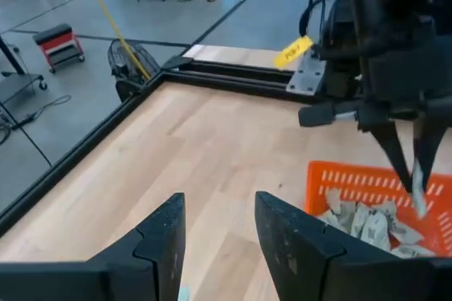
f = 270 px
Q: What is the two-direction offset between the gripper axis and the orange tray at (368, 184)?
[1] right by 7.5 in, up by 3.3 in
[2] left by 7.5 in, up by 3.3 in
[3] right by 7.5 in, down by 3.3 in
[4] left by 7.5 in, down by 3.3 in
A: 3
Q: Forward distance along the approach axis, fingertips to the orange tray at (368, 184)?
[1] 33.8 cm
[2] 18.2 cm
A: 2
